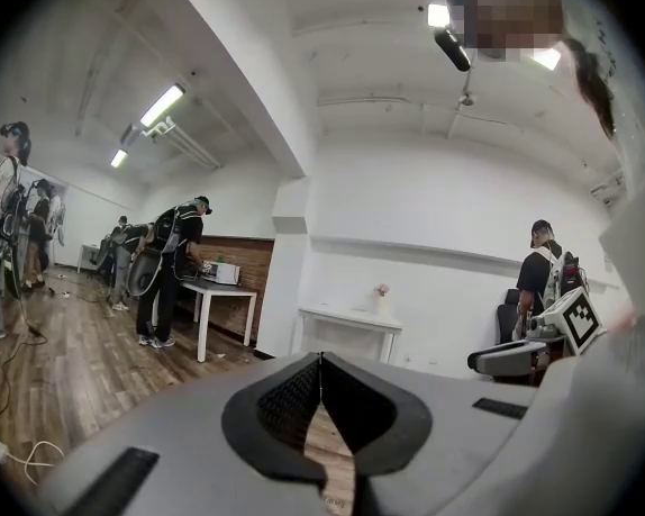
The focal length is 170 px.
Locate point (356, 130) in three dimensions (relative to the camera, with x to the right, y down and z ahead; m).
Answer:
(0.479, -1.776, 2.038)

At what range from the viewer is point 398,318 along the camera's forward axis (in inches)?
62.48

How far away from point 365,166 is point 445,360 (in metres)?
2.330

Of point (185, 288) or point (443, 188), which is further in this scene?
point (185, 288)

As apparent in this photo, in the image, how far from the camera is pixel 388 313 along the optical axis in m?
1.614

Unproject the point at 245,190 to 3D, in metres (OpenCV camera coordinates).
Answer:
(-1.177, -1.044, 2.384)

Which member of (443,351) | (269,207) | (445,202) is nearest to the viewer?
(443,351)

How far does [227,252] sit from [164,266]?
1.165 m

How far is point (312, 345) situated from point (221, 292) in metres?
1.115

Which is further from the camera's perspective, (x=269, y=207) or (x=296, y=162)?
(x=269, y=207)

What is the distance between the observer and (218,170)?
2.726 m

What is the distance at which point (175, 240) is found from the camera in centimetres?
131.1

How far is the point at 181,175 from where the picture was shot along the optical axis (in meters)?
3.172

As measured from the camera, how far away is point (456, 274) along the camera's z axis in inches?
59.74

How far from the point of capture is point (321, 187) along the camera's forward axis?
1.955 metres

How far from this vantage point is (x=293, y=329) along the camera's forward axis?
1672 mm

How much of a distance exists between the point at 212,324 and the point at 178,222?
5.295ft

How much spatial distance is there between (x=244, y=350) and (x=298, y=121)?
2641 mm

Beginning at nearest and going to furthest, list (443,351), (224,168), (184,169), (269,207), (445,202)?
(443,351) → (445,202) → (269,207) → (224,168) → (184,169)

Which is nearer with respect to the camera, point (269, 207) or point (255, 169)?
point (269, 207)

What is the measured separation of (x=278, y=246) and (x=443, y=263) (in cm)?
183.8

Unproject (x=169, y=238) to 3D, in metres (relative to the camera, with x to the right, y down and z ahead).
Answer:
(-1.428, -0.189, 1.257)

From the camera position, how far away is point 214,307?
7.389 feet
